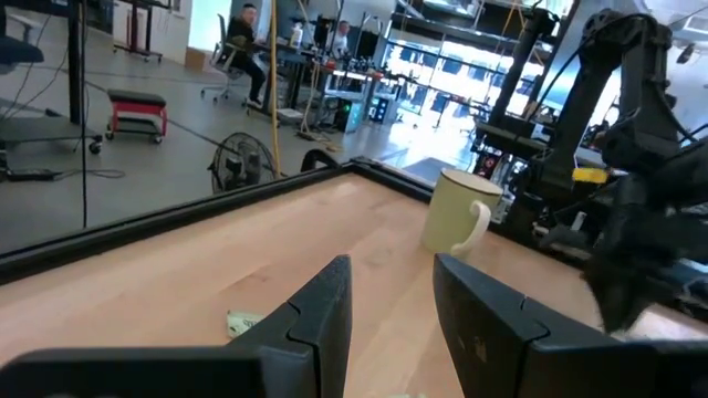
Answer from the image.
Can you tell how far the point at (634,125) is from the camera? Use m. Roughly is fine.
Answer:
Approximately 0.44 m.
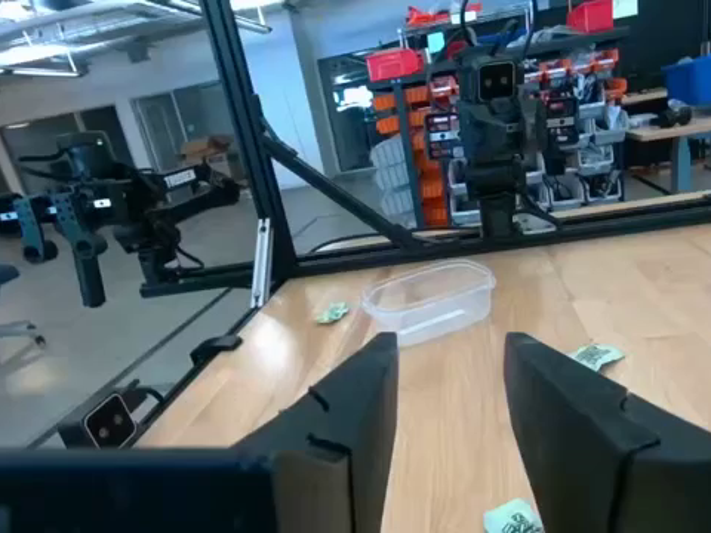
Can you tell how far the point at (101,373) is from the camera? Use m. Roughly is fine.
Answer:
Approximately 2.77 m.
